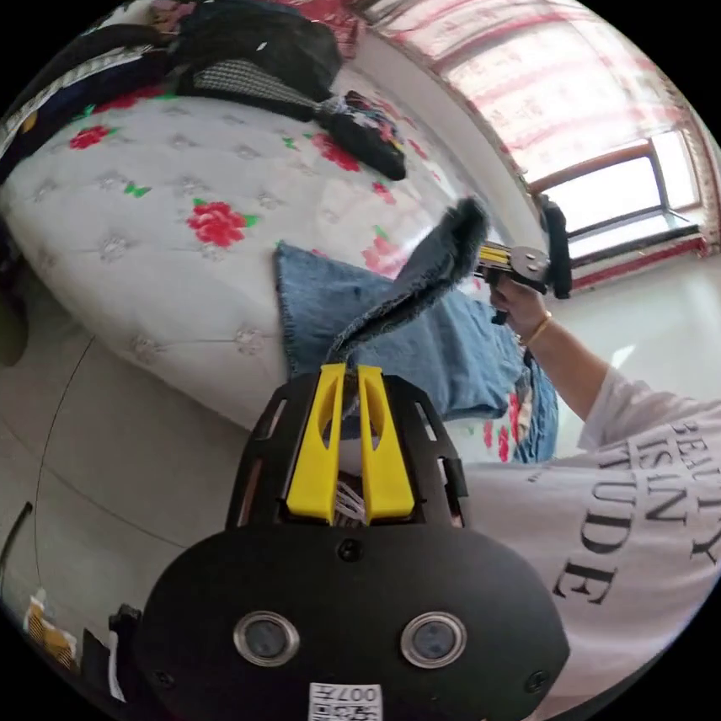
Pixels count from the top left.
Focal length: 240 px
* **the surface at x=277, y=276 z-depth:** 30.7 cm
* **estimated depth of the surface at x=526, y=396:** 96.8 cm
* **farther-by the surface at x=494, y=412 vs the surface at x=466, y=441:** 10.0 cm
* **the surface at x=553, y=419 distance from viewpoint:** 95.3 cm
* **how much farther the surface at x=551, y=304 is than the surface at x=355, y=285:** 174.1 cm
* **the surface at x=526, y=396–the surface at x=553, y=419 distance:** 23.9 cm
